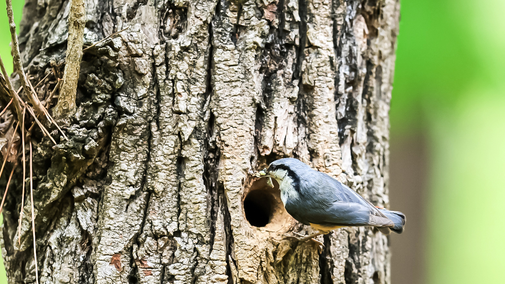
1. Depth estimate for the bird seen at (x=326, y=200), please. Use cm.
Approximately 35.2cm.
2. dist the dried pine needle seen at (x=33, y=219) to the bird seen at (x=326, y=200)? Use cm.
Approximately 23.4cm.
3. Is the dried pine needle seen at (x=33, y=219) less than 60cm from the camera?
Yes.
